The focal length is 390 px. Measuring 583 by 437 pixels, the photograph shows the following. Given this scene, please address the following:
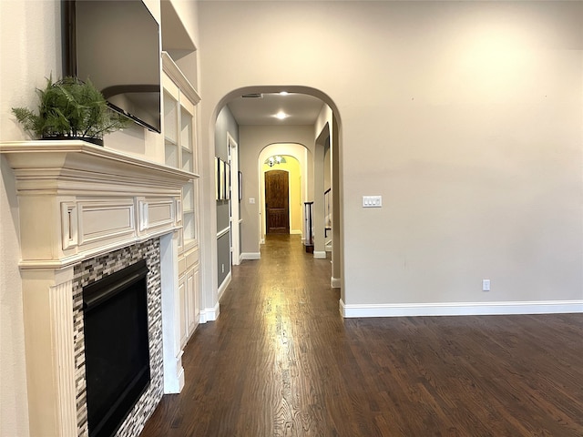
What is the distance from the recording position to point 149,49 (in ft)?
7.04

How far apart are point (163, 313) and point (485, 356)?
2378 mm

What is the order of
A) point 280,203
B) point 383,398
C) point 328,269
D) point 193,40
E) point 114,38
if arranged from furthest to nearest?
point 280,203, point 328,269, point 193,40, point 383,398, point 114,38

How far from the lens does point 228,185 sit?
5867 millimetres

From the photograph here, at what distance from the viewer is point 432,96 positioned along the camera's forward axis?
12.7ft

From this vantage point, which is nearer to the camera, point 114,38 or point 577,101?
point 114,38

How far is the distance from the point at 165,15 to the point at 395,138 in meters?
2.33

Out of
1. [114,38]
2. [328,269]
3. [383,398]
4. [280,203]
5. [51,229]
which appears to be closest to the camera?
[51,229]

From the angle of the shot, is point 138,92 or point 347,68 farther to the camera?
point 347,68

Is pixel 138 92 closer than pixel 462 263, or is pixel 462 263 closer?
pixel 138 92

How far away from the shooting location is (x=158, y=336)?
7.50ft

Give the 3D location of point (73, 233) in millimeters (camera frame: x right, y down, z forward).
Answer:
(-692, 48, 1228)

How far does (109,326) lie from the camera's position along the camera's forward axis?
174 cm

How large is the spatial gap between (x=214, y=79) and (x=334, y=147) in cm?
176

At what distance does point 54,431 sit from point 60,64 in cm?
124

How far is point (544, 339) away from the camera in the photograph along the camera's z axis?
10.8 feet

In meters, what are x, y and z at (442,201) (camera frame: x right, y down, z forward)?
(1.52, -0.17, 3.91)

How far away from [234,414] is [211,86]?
9.69 ft

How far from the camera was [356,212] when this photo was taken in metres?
3.87

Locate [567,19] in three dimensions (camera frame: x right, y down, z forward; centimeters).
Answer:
(278, -200, 390)

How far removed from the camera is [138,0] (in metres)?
1.98

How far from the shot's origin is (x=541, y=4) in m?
3.88

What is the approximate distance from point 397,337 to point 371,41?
2.83 meters
